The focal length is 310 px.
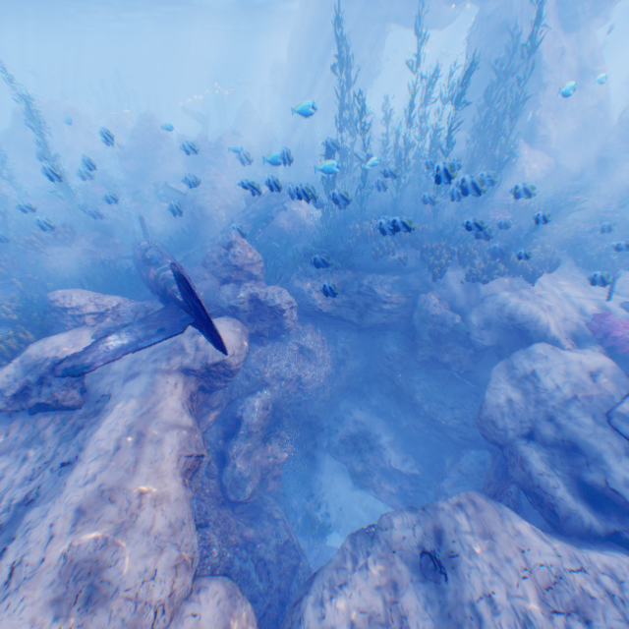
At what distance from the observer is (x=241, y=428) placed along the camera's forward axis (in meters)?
9.12

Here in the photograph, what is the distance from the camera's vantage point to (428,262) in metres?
11.3

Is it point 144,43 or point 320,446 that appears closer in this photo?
point 320,446

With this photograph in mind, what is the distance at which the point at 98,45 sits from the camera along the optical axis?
56.4 meters

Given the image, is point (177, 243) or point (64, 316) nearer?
point (64, 316)

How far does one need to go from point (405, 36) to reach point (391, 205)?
61309 millimetres

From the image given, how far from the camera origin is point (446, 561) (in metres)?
5.55

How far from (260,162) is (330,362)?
60.1 feet

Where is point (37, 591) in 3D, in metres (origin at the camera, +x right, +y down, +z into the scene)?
(-3.64, 3.64, 4.14)

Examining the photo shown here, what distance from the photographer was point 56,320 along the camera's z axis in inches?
376

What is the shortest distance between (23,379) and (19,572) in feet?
11.7

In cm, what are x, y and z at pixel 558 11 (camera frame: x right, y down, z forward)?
(1338, -1662, 1723)

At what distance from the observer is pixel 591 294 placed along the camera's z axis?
10.9 m

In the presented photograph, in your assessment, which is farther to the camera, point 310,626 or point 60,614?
point 310,626

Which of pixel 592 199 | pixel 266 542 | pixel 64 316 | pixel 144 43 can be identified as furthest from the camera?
pixel 144 43

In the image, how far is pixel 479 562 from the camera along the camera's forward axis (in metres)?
5.37

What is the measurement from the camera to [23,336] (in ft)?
28.9

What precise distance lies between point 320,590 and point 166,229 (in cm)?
1646

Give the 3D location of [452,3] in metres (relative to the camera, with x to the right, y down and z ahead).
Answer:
(8.60, -19.36, 19.58)

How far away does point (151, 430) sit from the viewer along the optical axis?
6129mm

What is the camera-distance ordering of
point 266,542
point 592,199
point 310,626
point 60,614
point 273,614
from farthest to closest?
point 592,199
point 266,542
point 273,614
point 310,626
point 60,614

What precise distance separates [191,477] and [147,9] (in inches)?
1782

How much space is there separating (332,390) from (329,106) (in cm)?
2868
